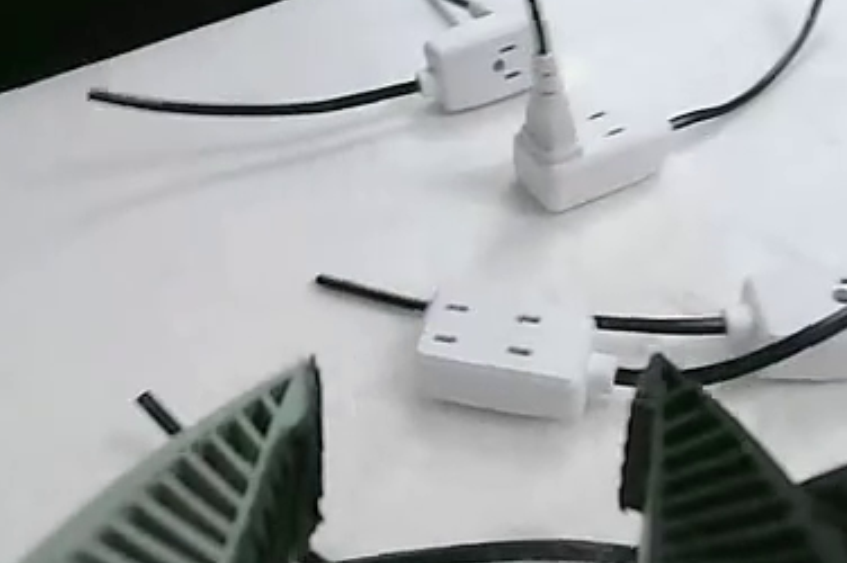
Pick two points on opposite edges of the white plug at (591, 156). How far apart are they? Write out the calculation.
Actual span ≈ 4.7 cm
Endpoints: (524, 119), (637, 181)
Span in pixels = √((637 − 524)² + (181 − 119)²) = 129 px
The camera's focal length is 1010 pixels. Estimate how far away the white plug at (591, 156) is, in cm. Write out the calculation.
Depth = focal length × actual span ÷ span in pixels = 1010 × 4.7 ÷ 129 = 36.8 cm
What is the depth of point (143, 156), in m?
0.420
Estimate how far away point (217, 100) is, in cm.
44.5
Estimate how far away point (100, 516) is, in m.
0.096
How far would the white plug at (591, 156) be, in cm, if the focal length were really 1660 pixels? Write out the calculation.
Depth = focal length × actual span ÷ span in pixels = 1660 × 4.7 ÷ 129 = 60.5 cm
